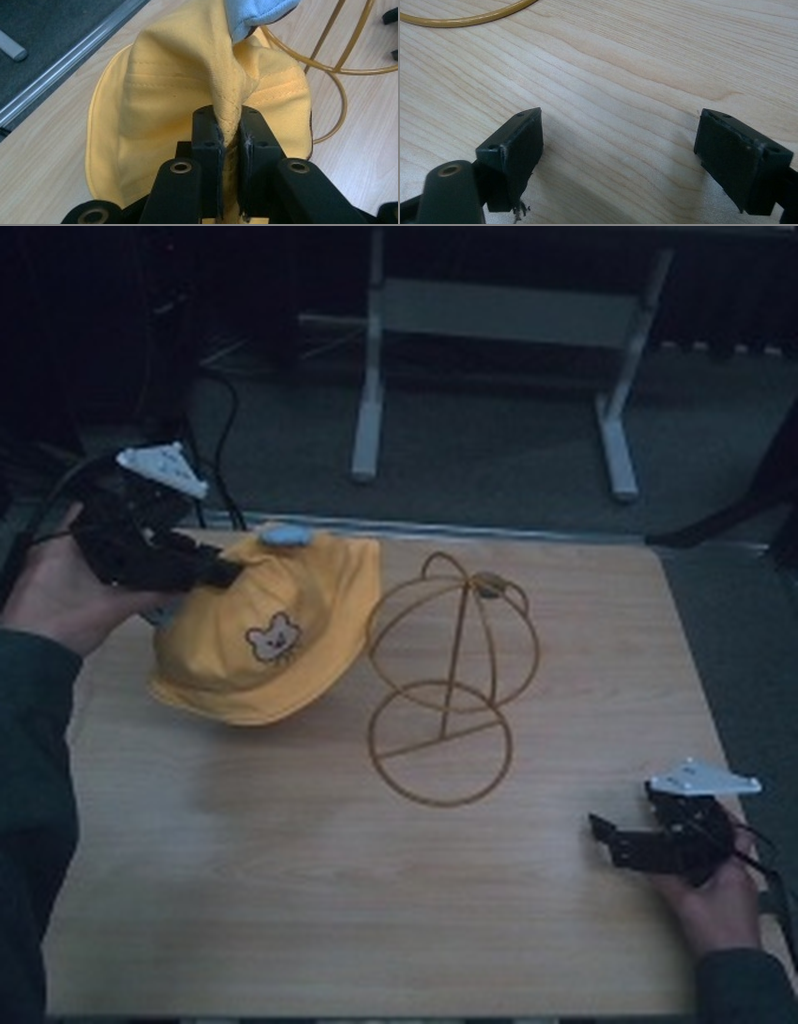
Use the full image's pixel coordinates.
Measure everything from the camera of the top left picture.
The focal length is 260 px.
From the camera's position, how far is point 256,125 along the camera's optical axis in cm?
9.2

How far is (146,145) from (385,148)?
1.155 ft

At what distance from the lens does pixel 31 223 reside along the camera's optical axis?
1.084 ft

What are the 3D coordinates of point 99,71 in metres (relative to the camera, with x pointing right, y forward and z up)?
(-0.167, 0.435, 0.068)

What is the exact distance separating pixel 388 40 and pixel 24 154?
2.011 ft

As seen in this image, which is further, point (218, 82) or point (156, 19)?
point (156, 19)

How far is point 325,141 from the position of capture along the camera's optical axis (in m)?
0.362

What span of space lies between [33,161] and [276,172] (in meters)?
0.400

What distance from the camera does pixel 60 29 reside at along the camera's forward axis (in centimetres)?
129.2

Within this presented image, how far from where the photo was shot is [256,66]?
0.139m

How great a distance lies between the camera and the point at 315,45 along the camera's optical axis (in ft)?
1.441

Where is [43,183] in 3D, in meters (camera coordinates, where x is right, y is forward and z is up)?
(-0.217, 0.354, -0.100)

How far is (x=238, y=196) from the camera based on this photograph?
89 millimetres

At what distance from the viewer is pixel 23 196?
347mm

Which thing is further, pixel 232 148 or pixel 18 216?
pixel 18 216

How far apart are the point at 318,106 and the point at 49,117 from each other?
1.364 feet

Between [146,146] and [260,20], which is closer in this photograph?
[260,20]
